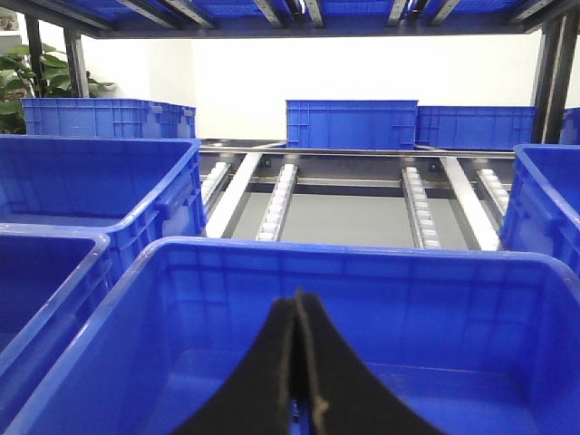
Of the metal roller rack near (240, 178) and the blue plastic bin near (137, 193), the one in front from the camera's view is the blue plastic bin.
